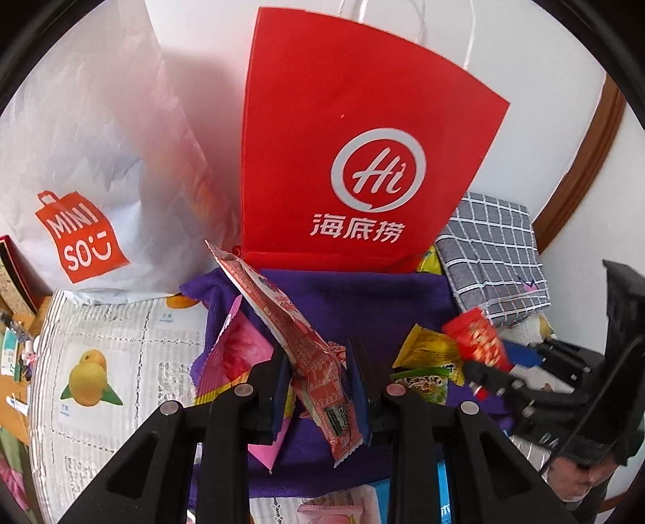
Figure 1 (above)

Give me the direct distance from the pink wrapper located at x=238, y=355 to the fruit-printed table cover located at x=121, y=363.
Approximately 14.8 cm
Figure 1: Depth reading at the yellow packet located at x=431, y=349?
Approximately 22.9 cm
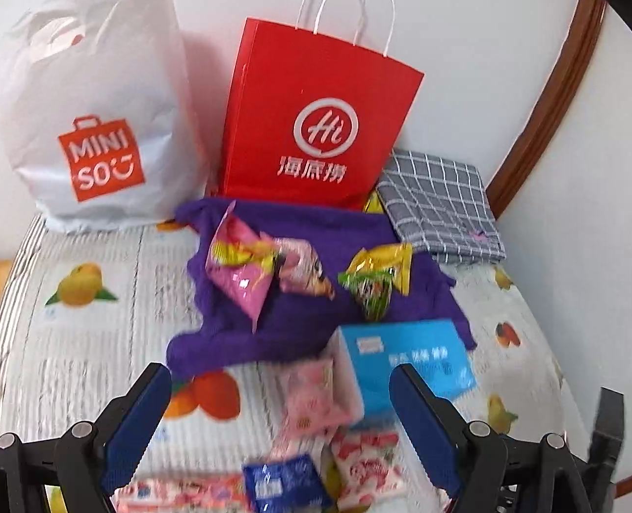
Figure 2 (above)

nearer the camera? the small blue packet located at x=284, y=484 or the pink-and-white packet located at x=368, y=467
The small blue packet
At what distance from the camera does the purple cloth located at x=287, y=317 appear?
Approximately 32.1 cm
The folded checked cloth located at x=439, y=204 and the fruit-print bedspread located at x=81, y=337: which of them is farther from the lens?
The folded checked cloth
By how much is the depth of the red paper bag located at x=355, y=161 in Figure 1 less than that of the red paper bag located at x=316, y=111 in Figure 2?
16.0 cm
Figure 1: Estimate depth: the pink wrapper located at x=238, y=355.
Approximately 16.3 cm
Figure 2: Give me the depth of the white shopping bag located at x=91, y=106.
Approximately 20.3 cm
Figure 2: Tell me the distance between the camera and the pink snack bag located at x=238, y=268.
Approximately 27.7 cm
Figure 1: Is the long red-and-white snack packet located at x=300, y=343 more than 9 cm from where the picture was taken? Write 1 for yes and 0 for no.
1
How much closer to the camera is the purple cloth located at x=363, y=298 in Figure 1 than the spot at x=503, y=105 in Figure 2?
24.4 cm
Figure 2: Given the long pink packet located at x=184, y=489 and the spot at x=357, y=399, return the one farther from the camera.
The spot at x=357, y=399
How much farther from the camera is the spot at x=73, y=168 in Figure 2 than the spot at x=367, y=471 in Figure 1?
9.1 cm
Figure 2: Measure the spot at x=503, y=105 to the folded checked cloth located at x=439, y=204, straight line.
Approximately 31.8 cm
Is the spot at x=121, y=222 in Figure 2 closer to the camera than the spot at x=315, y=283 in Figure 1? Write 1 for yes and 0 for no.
0
